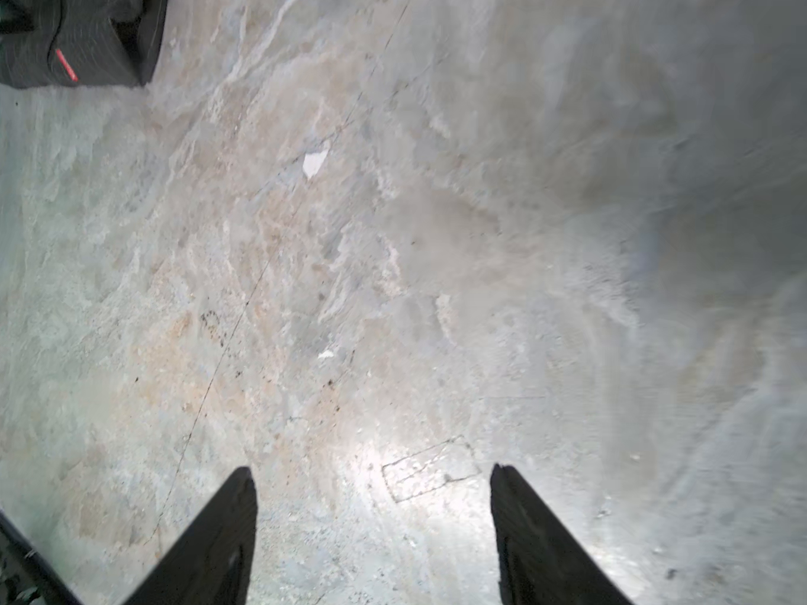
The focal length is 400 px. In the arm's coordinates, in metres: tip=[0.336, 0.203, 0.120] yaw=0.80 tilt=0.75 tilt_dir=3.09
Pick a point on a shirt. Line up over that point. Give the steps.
Shirt: pixel (82, 4)
Spot straight below the gripper: (487, 387)
Offset right in the picture ≈ -0.326 m
Offset up in the picture ≈ 0.273 m
Picture right, in the arm's axes = (cos(yaw), sin(yaw)) = (cos(0.80), sin(0.80)) = (0.697, 0.717)
Picture up, in the arm's axes = (-sin(yaw), cos(yaw)) = (-0.717, 0.697)
Move = offset right · picture right + offset up · picture up = -0.326 · (0.697, 0.717) + 0.273 · (-0.717, 0.697) = (-0.423, -0.043) m
Target = tip + move = (0.336, 0.203) + (-0.423, -0.043) = (-0.087, 0.160) m
Distance to move = √((-0.423)² + (-0.043)²) = 0.425 m
Lined up before the move (within 0.02 m)? 0.425 ≥ 0.02, so no
